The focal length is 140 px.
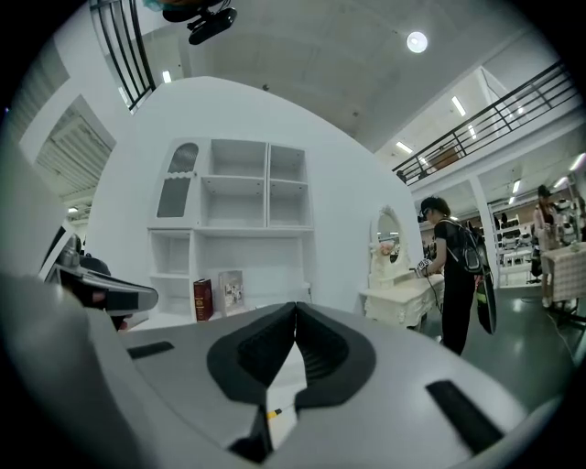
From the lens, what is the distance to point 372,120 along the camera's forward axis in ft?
12.41

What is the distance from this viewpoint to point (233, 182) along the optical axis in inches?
32.23

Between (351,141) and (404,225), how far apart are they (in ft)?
4.39

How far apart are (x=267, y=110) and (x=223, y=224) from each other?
4.590 feet

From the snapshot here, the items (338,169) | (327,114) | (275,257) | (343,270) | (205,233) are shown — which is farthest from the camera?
(327,114)

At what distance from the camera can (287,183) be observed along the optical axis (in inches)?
34.79

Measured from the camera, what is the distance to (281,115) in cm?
128.6

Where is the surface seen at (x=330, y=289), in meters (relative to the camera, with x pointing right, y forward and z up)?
(0.277, 1.065, -0.446)

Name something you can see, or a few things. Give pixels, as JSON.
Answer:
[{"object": "screwdriver", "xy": [272, 415]}]

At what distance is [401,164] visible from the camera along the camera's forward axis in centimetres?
368.9

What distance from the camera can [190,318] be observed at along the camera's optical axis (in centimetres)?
61.1

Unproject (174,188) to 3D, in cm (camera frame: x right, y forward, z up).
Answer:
(-71.3, 63.4, 27.0)

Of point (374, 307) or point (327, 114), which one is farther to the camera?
point (327, 114)

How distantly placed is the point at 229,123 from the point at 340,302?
1.95 m

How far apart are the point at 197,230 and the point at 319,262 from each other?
0.73 metres

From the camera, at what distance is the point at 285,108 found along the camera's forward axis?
53.00 inches

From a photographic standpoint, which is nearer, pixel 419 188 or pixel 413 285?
pixel 413 285

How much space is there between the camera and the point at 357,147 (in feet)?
5.26
